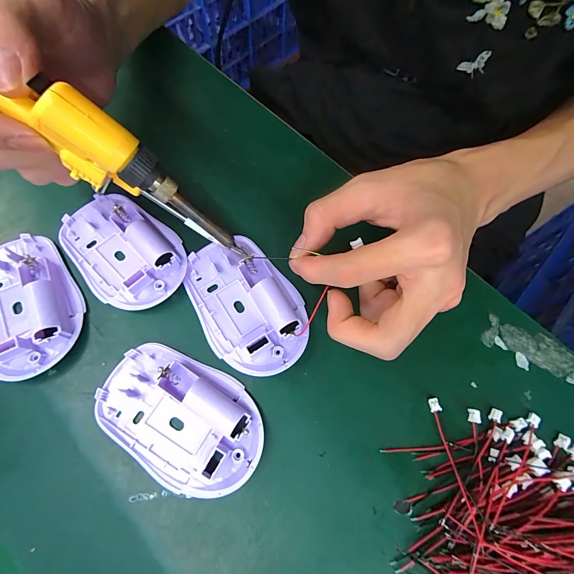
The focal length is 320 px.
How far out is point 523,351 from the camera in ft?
0.676

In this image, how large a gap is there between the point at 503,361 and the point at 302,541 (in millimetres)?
160

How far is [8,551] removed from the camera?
158 mm

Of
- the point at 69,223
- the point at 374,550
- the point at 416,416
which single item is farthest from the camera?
the point at 69,223

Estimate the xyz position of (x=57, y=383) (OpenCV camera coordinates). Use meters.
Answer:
(-0.137, 0.058, 0.191)

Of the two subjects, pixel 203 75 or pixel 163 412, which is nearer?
pixel 163 412

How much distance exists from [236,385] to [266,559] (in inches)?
3.41

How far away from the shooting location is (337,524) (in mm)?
169

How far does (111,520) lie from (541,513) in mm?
221

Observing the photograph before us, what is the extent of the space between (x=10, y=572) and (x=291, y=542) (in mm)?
137

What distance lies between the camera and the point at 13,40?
0.422 feet

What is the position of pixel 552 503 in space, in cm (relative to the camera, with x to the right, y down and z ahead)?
(13.9, 11.3, 16.7)

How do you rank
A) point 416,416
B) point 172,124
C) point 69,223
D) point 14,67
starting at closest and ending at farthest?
point 14,67, point 416,416, point 69,223, point 172,124

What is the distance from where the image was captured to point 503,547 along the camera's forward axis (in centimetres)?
16.0

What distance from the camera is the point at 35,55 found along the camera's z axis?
13.4cm

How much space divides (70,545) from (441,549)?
0.616 ft

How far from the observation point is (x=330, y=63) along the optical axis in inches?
13.31

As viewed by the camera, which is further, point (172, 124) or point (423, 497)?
point (172, 124)

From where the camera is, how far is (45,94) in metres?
0.129

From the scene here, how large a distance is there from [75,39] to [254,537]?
269 mm

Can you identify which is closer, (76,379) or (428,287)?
(428,287)

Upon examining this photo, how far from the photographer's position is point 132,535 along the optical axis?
16.5 cm

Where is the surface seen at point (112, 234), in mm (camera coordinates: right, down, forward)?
(-121, -36, 222)
